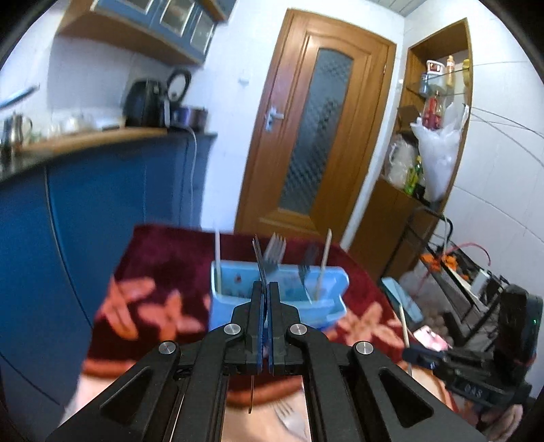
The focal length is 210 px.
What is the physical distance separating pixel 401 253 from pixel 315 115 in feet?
3.43

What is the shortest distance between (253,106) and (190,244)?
3.995 ft

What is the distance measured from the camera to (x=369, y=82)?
3.528ft

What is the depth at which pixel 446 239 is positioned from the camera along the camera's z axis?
0.51 m

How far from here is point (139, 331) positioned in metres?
0.25

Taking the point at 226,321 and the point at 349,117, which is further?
the point at 349,117

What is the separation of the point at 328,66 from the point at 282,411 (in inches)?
66.08

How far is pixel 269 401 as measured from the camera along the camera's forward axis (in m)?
0.20

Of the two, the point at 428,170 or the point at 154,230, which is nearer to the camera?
the point at 154,230

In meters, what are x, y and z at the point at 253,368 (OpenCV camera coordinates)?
(-0.005, 0.050, 0.066)

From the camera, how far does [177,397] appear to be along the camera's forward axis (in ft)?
0.17

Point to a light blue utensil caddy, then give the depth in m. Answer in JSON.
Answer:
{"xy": [324, 310], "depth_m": 0.241}

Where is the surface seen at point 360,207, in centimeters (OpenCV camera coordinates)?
(70.8, -19.1, 147.6)

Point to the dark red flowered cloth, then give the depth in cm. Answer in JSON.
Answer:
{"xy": [153, 272], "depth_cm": 34.7}

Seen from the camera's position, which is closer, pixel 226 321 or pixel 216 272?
pixel 226 321

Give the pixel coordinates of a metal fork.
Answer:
[258, 261]

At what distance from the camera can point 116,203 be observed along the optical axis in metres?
0.61

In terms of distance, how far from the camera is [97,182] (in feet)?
1.58

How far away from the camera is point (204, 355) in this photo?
62mm

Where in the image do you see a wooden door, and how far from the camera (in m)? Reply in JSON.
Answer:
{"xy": [316, 129], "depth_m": 1.292}

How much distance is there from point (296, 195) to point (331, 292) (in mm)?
1266
